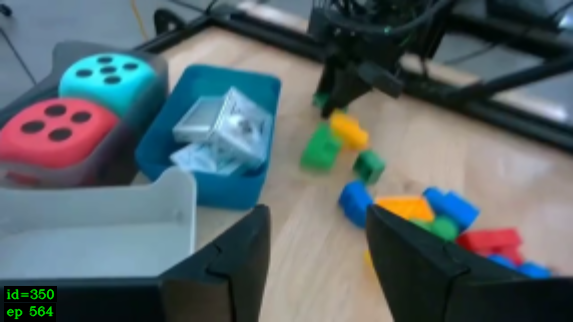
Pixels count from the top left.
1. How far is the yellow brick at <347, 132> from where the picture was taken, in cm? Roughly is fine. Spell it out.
Forty centimetres.
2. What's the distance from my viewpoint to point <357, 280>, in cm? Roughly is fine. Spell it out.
Twenty-nine centimetres.
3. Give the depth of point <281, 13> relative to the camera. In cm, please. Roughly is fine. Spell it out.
Seventy centimetres.
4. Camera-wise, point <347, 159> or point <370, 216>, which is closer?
Point <370, 216>.
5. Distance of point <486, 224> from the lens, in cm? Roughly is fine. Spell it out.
Thirty-six centimetres.
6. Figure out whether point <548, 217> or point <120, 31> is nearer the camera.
Point <548, 217>.
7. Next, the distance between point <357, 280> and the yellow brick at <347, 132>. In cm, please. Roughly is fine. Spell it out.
Nineteen centimetres.
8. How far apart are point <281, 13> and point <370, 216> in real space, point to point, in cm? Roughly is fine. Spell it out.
Seventy-one centimetres.
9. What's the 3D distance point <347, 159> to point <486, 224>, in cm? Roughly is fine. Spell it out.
Nineteen centimetres.
